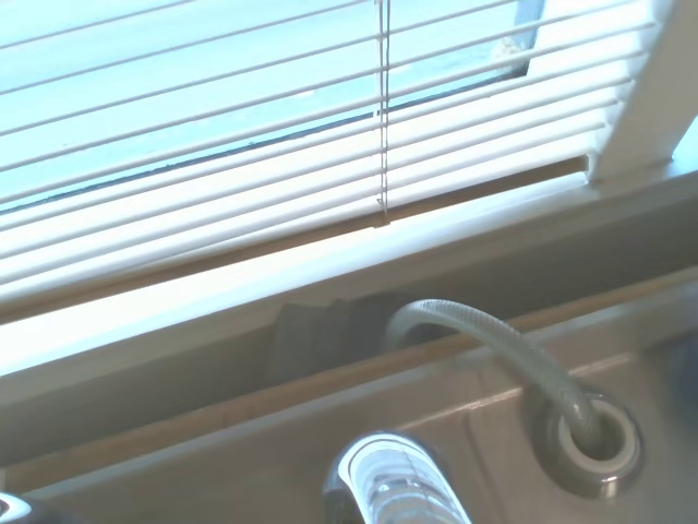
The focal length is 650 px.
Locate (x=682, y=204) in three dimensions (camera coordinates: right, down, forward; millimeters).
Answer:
(253, -48, 515)

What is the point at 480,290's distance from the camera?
1.689 feet

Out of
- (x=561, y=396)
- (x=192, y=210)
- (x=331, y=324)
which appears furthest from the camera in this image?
(x=331, y=324)

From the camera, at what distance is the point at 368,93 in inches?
15.18

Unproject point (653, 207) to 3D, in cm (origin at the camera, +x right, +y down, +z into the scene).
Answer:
(22.7, -4.4, 50.7)

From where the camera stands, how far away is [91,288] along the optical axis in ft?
1.34

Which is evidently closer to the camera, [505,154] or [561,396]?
[561,396]

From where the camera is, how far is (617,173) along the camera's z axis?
491 millimetres

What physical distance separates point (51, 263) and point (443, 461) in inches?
9.69

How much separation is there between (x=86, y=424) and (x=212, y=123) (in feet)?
0.86

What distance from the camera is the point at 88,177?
1.183 feet

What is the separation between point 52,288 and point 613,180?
0.40 m

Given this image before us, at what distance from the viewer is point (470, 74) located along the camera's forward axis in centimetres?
39.2

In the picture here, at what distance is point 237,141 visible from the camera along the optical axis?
368 millimetres

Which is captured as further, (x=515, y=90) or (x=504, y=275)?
(x=504, y=275)

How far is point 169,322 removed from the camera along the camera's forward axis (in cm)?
44.1

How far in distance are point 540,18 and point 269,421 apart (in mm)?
276
